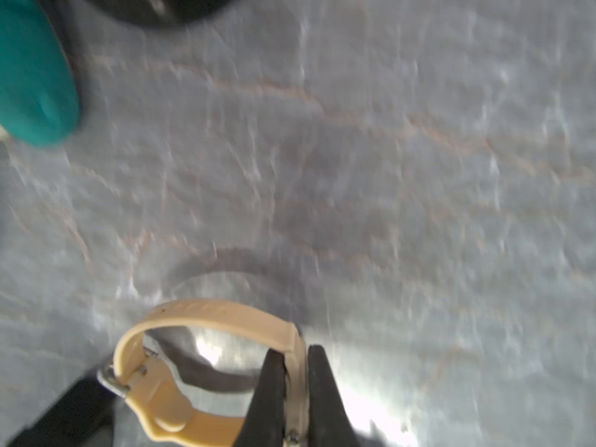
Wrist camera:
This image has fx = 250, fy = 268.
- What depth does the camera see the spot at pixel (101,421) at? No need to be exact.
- 4 inches
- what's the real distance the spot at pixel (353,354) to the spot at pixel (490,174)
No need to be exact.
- 4 inches
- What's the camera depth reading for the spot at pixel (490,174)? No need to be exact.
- 4 inches
